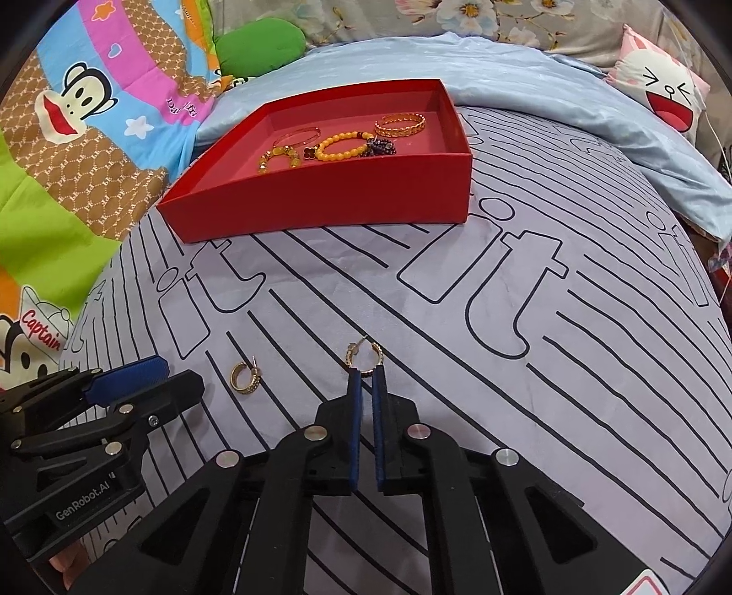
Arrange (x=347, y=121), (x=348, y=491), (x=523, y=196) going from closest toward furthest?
(x=348, y=491) → (x=523, y=196) → (x=347, y=121)

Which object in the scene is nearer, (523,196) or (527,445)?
(527,445)

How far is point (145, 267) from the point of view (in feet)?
0.715

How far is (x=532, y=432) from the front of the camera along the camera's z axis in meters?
0.100

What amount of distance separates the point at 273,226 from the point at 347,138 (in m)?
0.158

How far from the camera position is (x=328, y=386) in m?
0.130

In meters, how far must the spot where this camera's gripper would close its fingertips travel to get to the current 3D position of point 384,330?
0.029

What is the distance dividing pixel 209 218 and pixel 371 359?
0.540ft

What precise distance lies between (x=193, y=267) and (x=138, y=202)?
0.875 ft

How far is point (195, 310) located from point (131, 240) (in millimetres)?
215

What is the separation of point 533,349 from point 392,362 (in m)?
0.070

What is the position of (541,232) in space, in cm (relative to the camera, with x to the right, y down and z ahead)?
(11.5, -5.0, 15.7)

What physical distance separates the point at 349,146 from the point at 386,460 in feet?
0.930

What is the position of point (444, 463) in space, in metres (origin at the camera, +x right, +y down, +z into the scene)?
(0.020, 0.040, 0.063)

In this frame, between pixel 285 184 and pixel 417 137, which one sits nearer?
pixel 285 184

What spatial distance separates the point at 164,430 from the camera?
0.126 meters

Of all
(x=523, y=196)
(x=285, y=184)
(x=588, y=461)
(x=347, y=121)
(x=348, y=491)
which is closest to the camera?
(x=348, y=491)

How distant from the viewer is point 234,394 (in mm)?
134

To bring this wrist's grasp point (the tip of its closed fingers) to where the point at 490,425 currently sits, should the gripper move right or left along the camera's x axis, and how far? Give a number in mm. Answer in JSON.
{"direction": "right", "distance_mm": 52}

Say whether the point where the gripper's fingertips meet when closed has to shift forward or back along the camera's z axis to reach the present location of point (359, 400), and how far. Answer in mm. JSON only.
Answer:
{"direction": "back", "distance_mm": 33}

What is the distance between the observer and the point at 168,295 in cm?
18.6

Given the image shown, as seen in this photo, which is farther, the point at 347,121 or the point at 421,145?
the point at 347,121

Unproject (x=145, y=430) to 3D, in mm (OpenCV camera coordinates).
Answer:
(-92, 50, 82)

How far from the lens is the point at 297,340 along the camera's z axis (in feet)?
0.478

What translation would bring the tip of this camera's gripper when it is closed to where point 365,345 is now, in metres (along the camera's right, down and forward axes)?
(-0.002, -0.018, 0.009)

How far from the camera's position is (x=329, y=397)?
4.99 inches

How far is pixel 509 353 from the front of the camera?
12.2 centimetres
